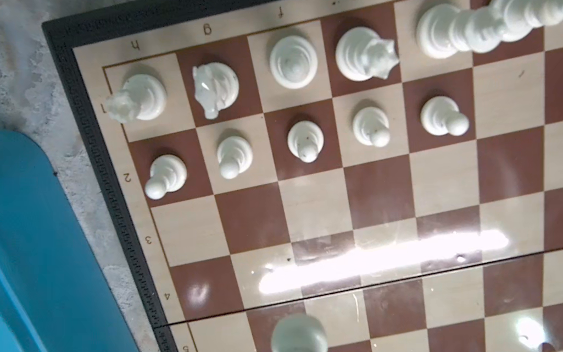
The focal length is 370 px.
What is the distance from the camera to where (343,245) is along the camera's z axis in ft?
0.607

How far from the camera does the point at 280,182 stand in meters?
0.175

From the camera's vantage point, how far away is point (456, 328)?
0.657 feet

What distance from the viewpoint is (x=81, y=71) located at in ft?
0.526

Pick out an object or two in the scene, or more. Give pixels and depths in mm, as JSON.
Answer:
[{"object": "tiny white plastic pawn", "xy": [297, 342], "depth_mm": 100}]

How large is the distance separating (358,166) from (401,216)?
0.108 ft

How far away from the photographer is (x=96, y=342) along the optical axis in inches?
7.59

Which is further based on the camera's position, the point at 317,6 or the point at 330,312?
the point at 330,312

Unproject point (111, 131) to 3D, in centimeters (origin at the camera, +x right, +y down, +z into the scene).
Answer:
(-7.5, -1.9, 16.8)

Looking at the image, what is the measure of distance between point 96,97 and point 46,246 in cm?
6.9

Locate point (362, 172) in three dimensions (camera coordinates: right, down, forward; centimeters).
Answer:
(3.8, -0.1, 17.3)

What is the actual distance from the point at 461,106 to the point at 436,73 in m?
0.019

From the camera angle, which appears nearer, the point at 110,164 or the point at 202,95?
the point at 202,95

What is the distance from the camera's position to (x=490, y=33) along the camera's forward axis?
130 millimetres

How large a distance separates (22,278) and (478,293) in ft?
0.702

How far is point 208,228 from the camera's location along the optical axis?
0.600 ft

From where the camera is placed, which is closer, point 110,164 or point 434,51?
point 434,51

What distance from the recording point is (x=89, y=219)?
201 mm
